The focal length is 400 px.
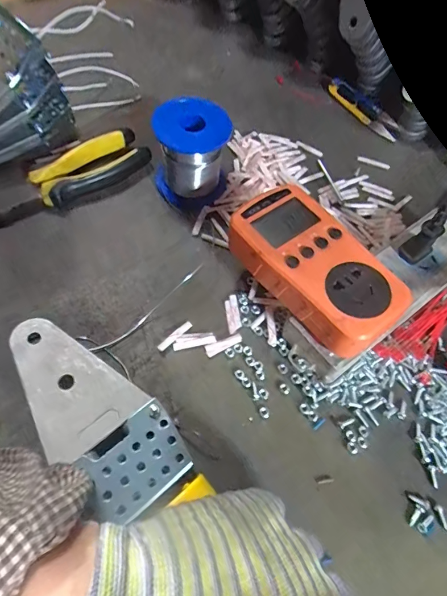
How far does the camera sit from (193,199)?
0.353 m

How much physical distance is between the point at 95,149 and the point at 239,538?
1.055ft

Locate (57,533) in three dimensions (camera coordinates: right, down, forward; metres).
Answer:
(-0.063, 0.089, 0.153)

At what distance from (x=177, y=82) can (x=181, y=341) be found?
11.75 inches

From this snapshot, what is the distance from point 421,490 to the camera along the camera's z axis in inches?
10.25

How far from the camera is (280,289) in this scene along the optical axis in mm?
267

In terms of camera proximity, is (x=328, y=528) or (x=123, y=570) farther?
(x=328, y=528)

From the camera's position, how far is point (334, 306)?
0.803ft

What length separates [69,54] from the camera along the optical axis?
0.348 meters

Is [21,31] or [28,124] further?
[28,124]

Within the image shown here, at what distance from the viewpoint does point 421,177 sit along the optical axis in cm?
39.3

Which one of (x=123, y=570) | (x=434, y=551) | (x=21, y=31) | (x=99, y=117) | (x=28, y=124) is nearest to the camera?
(x=123, y=570)

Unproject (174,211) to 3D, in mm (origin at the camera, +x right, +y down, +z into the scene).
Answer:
(-42, -74, 348)

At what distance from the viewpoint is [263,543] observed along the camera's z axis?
0.174 m

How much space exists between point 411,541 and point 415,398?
0.293ft

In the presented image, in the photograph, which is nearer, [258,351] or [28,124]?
[258,351]

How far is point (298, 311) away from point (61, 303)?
0.581ft

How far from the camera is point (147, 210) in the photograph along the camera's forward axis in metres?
0.346

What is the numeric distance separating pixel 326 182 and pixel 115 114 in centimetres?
22.4

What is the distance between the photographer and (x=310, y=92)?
17.39 inches

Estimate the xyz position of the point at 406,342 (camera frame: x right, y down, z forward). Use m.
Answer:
(0.135, 0.033, 0.296)

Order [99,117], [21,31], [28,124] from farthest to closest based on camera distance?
[99,117]
[28,124]
[21,31]

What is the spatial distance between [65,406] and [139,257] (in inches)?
5.36
